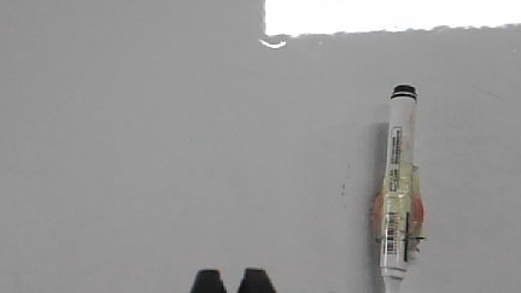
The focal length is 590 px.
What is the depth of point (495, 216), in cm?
36.3
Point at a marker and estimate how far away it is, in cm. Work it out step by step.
Pixel: (397, 203)
Edges: (375, 201), (421, 201)
Apparent size = 421 - 375 = 46 px
Physical size ≈ 2.6 cm
Distance from the camera = focal length · physical size / apparent size = 590 · 2.6 / 46 = 33.3 cm
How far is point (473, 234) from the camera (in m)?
0.359
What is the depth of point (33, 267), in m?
0.344
